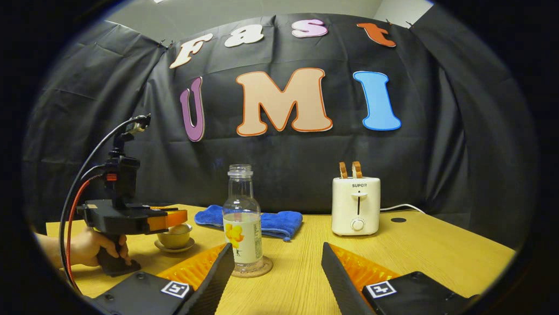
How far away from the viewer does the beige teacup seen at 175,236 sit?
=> 26.8 centimeters
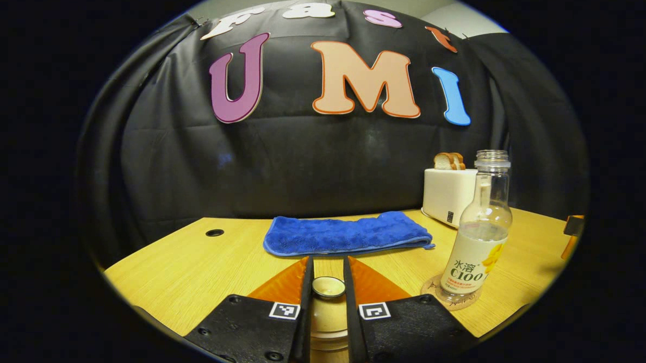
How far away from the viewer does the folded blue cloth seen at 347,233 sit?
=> 31.5 centimeters
